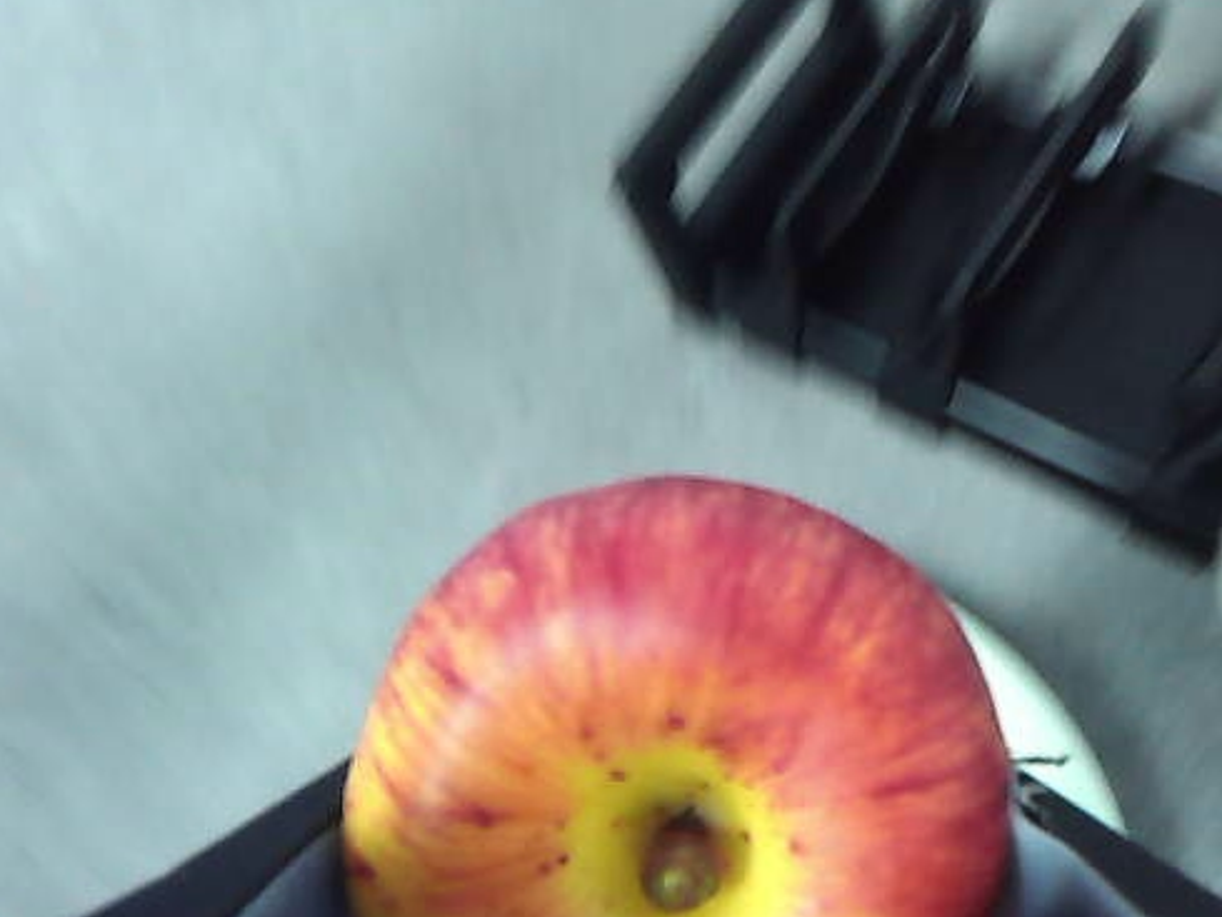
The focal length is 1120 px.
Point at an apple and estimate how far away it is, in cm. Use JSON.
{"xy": [678, 793], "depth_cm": 10.1}
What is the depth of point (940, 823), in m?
0.101
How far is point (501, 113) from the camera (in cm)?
43.8
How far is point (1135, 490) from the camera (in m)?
0.313
